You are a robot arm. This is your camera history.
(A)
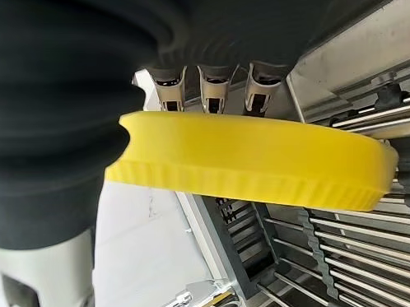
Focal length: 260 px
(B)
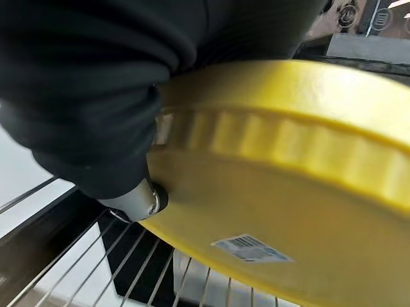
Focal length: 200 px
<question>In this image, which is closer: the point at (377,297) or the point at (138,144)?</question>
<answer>point at (138,144)</answer>
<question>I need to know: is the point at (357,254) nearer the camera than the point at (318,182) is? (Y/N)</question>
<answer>N</answer>
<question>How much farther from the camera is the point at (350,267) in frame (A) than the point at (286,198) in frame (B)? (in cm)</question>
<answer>17.8</answer>
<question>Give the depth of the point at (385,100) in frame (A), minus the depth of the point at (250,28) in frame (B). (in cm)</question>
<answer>10.9</answer>
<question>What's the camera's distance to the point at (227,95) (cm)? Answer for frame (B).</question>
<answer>7.1</answer>
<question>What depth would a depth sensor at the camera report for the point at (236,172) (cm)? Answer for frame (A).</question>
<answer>11.4</answer>
